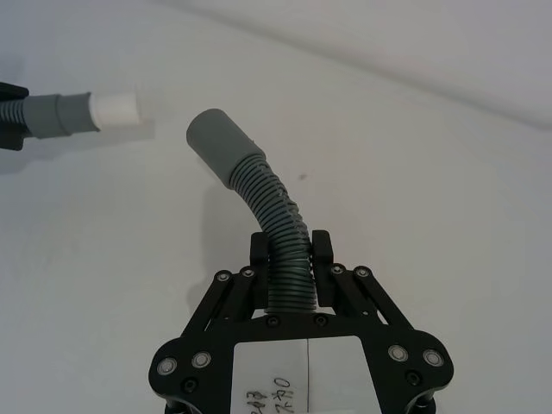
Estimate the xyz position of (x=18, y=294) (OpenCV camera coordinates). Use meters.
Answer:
(-0.134, 0.046, 0.174)

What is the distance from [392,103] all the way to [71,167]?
0.218m

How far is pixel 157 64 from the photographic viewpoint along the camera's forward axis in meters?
0.251

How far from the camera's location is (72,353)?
163 mm

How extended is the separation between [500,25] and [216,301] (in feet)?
0.925

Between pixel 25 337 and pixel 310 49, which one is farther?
pixel 310 49

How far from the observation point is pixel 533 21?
240mm

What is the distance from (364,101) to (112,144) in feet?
0.569

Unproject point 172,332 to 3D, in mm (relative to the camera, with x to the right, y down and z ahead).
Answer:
(-52, 62, 168)

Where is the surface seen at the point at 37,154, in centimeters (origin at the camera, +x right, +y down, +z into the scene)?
(-15.2, -3.3, 21.2)

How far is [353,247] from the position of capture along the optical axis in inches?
7.54

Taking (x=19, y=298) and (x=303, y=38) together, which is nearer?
(x=19, y=298)

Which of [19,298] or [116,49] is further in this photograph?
[116,49]

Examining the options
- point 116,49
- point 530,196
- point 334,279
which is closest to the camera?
point 334,279

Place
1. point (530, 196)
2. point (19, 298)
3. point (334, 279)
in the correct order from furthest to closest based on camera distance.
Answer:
point (530, 196) → point (19, 298) → point (334, 279)

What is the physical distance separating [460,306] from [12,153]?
28.0cm

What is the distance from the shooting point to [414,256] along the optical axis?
0.191 meters

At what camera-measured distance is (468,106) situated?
0.243 metres

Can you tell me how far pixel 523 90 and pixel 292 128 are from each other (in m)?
0.180

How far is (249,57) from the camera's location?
0.258 meters

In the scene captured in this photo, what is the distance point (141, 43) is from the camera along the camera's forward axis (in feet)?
0.855

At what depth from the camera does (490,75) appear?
258mm

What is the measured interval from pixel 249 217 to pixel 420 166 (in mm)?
115
